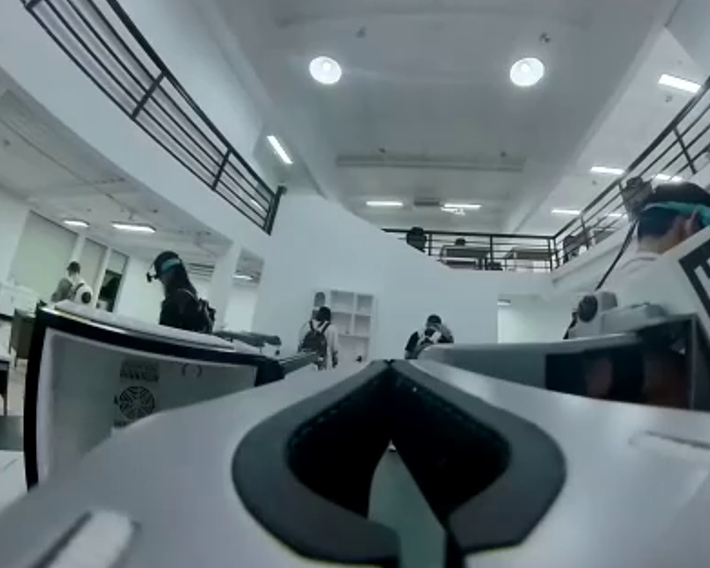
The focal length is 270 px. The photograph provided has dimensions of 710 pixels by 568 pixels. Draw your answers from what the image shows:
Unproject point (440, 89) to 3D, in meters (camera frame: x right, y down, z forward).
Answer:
(1.628, -3.766, 4.283)

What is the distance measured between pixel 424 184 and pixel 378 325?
5021 millimetres

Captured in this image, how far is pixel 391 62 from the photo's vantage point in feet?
12.853

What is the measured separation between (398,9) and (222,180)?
3.961m

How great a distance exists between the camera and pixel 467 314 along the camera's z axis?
4.170 m

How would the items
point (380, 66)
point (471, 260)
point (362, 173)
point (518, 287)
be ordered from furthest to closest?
point (362, 173) > point (471, 260) > point (518, 287) > point (380, 66)

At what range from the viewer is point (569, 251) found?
5.242 meters

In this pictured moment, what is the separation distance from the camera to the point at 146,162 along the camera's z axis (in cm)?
242.8

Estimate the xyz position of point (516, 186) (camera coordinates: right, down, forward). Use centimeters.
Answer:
(464.4, -269.3, 664.5)

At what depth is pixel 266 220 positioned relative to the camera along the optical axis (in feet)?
16.979

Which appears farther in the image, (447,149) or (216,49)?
(447,149)

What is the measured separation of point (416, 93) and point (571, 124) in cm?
350.7

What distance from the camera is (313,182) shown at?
23.190 ft

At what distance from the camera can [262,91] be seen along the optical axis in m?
4.037

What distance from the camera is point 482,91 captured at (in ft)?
13.383

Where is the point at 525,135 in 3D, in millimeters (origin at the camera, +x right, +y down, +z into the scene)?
(3856, -3257, 4815)

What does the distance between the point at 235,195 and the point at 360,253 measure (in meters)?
2.296

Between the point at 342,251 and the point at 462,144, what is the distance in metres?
3.972

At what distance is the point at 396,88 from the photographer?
4.447 metres

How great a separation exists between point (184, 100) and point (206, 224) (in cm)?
169.4

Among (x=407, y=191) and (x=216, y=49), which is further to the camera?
(x=407, y=191)

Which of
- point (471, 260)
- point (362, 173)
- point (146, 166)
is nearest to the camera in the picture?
point (146, 166)

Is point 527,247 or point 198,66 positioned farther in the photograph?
point 527,247
